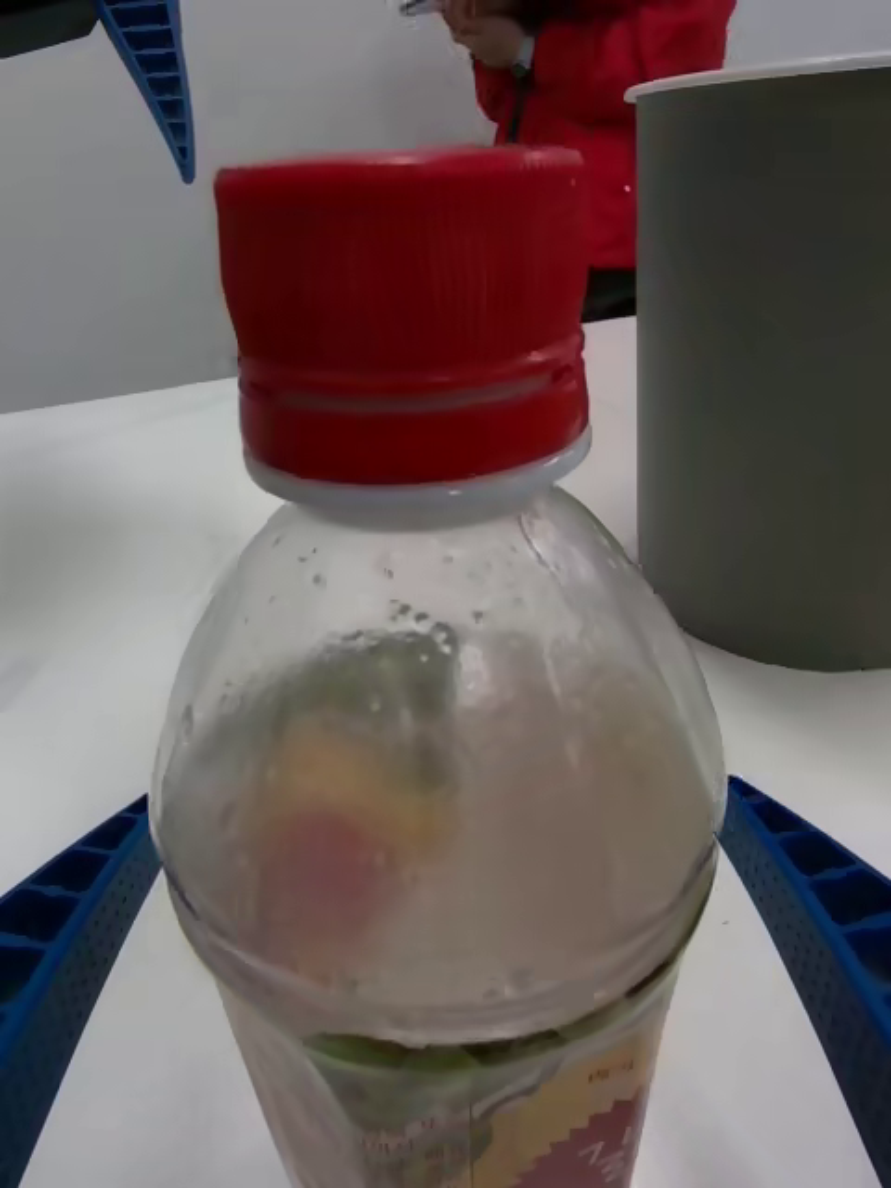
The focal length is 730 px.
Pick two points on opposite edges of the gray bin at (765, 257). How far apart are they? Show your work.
Actual size ≈ 22.4 cm
Edges: (763, 77), (763, 659)
Size in pixels = 659 - 77 = 582 px
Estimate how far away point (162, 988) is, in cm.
20.5
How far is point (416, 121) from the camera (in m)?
0.971
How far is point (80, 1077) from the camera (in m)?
0.185
